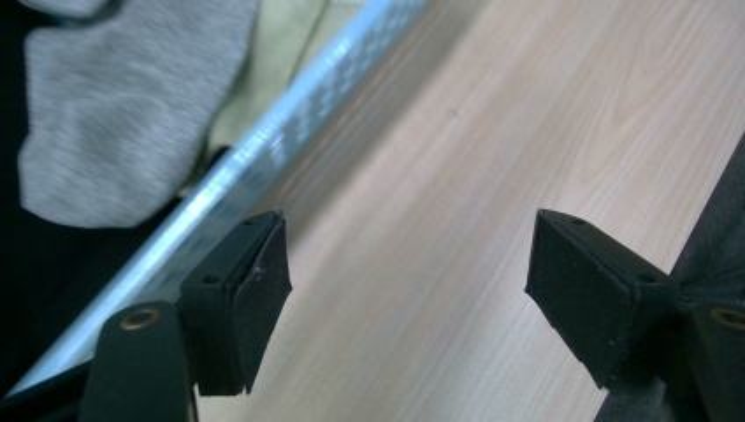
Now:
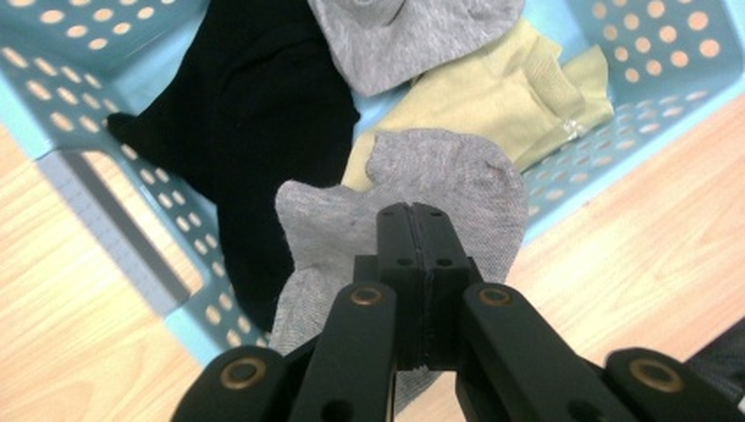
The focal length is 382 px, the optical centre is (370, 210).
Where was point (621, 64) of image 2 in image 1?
out of view
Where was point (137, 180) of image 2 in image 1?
out of view
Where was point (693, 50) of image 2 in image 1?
out of view
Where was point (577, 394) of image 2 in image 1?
on the gripper
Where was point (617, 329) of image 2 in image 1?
hidden
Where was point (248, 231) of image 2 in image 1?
out of view
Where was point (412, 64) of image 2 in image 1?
out of view
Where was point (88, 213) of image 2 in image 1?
out of view
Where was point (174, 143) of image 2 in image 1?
out of view
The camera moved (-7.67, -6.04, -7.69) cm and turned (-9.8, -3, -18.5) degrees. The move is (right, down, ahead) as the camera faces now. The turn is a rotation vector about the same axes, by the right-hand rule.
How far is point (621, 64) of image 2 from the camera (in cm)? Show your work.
Same point in image 1: out of view, so can't triangulate
Estimated depth ≈ 23.6 cm
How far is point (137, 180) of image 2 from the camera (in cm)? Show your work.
Same point in image 1: out of view, so can't triangulate
Estimated depth ≈ 18.7 cm
